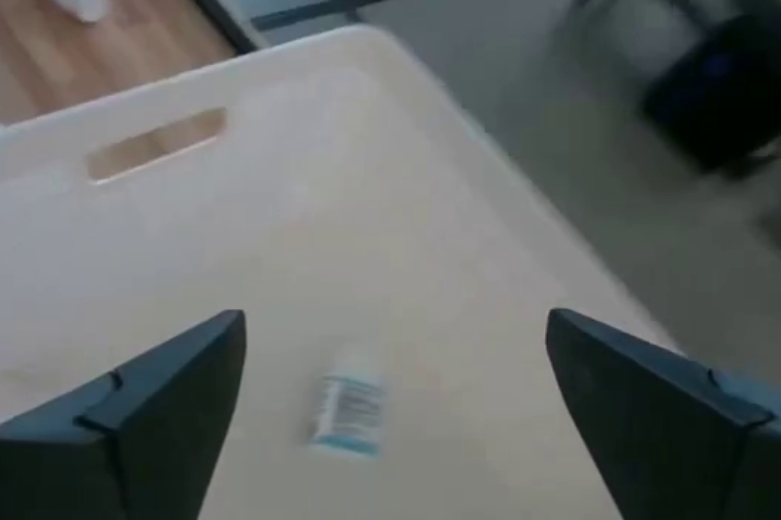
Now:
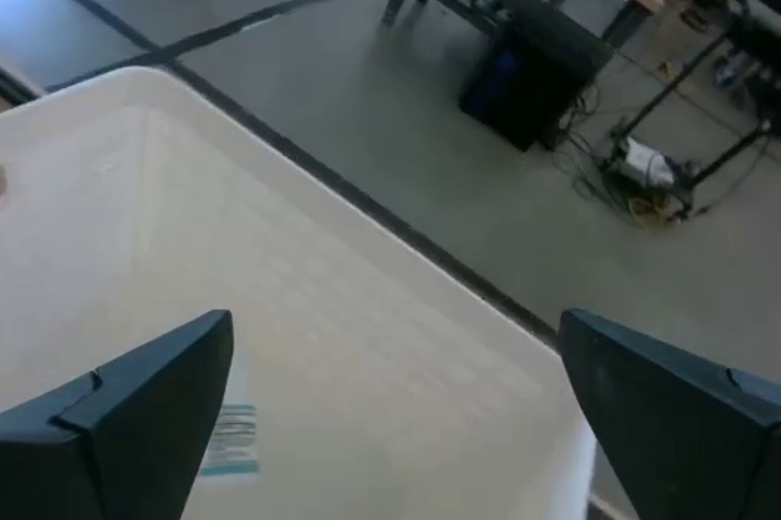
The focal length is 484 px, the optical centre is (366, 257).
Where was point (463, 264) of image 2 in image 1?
hidden
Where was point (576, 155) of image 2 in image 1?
[772, 191]
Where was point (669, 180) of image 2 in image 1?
out of view
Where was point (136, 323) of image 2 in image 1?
[292, 274]
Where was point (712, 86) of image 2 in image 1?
out of view
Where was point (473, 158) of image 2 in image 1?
[642, 169]
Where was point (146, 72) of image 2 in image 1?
[375, 34]
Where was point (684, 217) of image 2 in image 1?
out of view
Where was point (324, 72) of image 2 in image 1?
[501, 47]
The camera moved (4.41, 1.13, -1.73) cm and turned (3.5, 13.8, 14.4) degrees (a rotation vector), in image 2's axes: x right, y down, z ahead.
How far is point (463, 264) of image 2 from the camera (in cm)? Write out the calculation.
Match in image 1: hidden, so can't triangulate
Depth by eye: about 209.9 cm
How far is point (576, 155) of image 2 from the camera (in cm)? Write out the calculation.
Match in image 1: (772, 191)
Lens distortion: small
Without the rotation = (772, 191) rotated by (-3.5, -13.8, -14.4) degrees = (582, 157)
Disparity in x = 582 - 576 = 6 px, too small to triangulate
Depth by eye: about 310.6 cm
